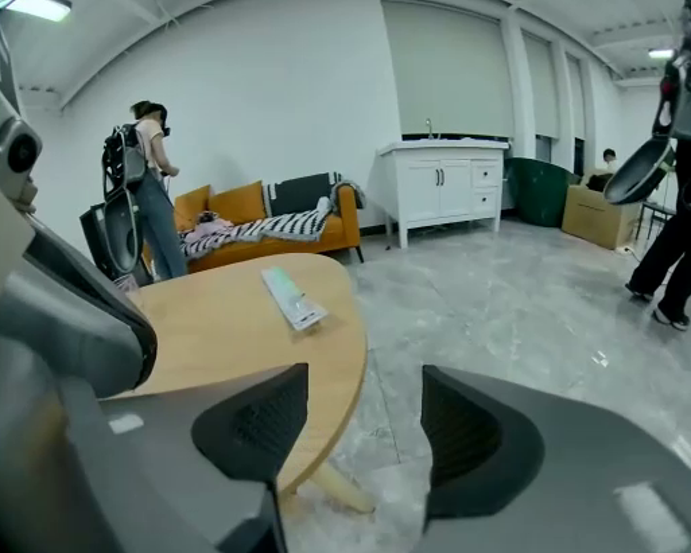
1. what depth is the white cabinet at x=445, y=193 at
Report lengths in m. Number only.
1.39
2. How far into the scene is the package at x=292, y=296, counting from the camera? Report lengths in m. Number only.
0.31
3. How far is pixel x=427, y=205 located from pixel x=449, y=178? Report lengths in m. Number only.
0.27
4. the depth at pixel x=437, y=174? Report lengths in m. Number only.
1.32
5. depth of pixel x=274, y=237
Report lengths in m. Number only.
1.27
6. Work out how far pixel x=381, y=238 is from the camera's viewpoint. Report lengths in m. Number only.
1.85
